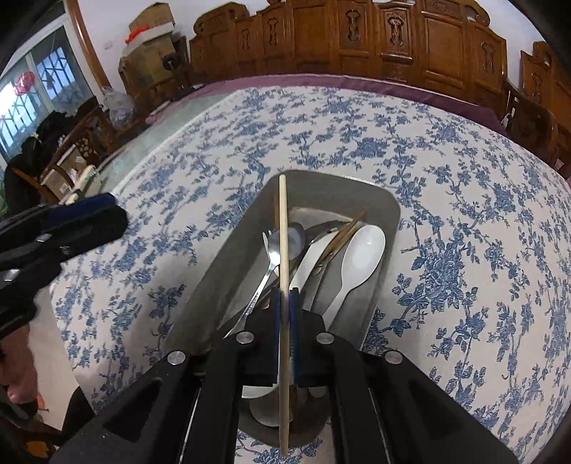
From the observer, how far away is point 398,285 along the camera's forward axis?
0.583ft

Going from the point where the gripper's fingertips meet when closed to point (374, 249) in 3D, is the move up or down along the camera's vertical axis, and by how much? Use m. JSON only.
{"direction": "up", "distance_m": 0.029}

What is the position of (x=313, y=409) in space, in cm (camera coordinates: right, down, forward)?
(2.3, 13.2, 13.3)

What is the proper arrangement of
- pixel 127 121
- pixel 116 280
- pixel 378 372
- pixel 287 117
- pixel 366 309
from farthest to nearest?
pixel 127 121, pixel 287 117, pixel 116 280, pixel 366 309, pixel 378 372

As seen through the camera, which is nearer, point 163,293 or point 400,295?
point 400,295

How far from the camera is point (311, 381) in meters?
0.07

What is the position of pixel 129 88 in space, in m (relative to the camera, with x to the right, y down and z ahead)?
(-1.263, -1.241, 1.122)

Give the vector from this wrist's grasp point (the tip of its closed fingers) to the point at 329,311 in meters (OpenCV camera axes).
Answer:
(0.037, 0.023, 0.047)

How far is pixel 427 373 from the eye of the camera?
5.02 inches

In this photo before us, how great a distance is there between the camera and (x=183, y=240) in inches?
10.14

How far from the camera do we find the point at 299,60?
936 mm

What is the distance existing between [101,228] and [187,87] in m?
1.90

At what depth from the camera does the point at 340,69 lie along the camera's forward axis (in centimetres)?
86.7

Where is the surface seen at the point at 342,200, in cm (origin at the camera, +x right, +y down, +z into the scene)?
(5.8, -4.0, 21.2)

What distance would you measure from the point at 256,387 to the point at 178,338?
0.07 meters

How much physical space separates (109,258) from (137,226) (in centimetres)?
7.4

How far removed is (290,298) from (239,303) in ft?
0.32

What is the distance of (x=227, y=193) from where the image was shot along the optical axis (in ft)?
0.94

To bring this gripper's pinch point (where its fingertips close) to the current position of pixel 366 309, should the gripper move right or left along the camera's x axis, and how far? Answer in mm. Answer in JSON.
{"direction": "right", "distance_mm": 69}

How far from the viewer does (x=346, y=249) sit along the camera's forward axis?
0.678 ft

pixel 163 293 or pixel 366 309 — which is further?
pixel 163 293

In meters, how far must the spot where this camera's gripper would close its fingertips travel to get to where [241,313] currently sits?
0.07

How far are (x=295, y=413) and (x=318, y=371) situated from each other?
113 millimetres

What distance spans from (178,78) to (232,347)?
76.16 inches

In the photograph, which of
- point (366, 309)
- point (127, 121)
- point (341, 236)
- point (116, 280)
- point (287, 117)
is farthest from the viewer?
point (127, 121)

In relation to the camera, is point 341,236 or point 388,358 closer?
point 388,358

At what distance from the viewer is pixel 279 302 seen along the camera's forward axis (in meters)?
0.11
